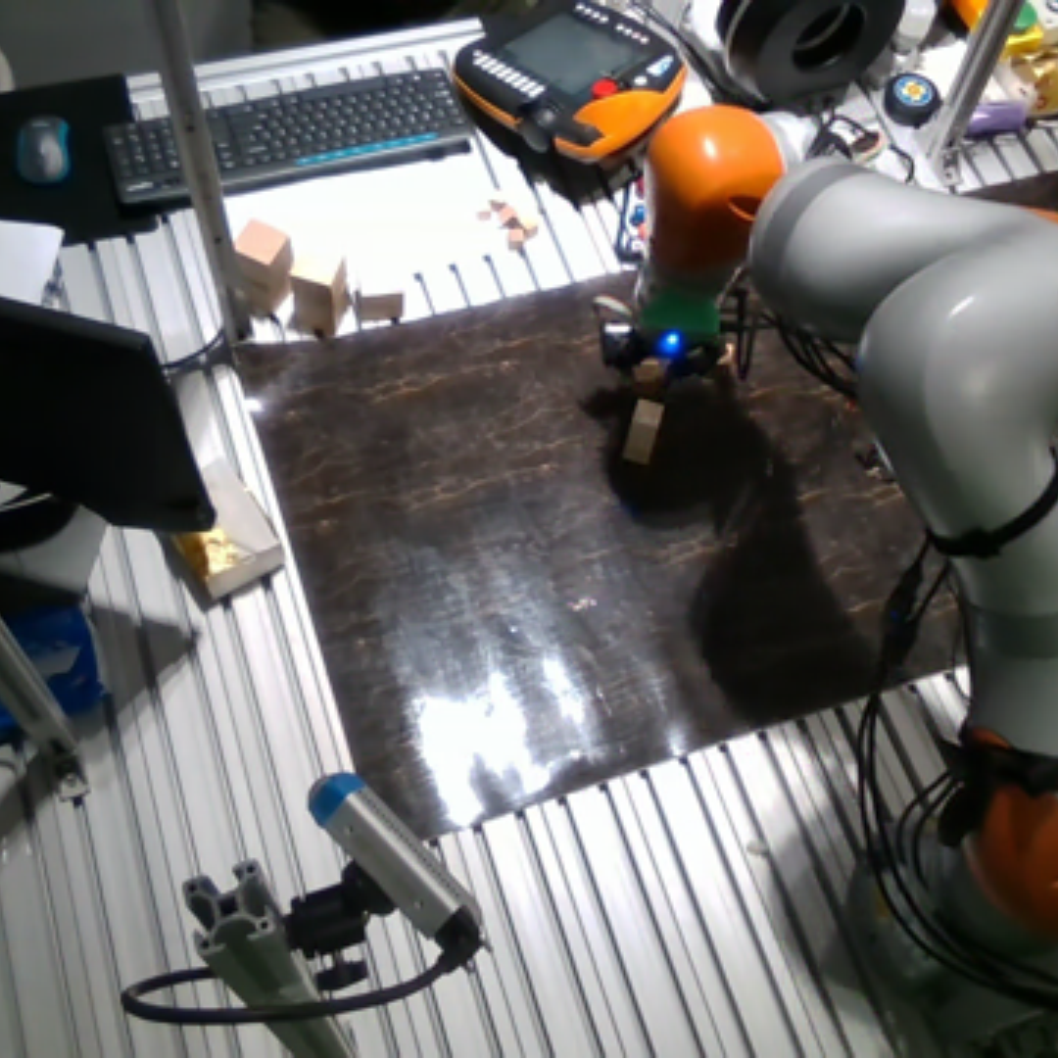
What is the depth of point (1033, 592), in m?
0.91
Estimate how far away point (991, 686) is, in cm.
96.1
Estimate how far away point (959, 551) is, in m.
0.93
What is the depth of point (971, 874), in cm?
98.2
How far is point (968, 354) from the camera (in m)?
0.84
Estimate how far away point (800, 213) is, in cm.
102.1
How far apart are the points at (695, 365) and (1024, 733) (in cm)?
68.2
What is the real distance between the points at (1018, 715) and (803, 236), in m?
0.39
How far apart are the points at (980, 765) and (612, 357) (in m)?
0.68
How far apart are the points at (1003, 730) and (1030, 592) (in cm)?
11.0
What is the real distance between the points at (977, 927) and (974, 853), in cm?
6.4
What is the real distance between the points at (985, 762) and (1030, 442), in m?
0.25
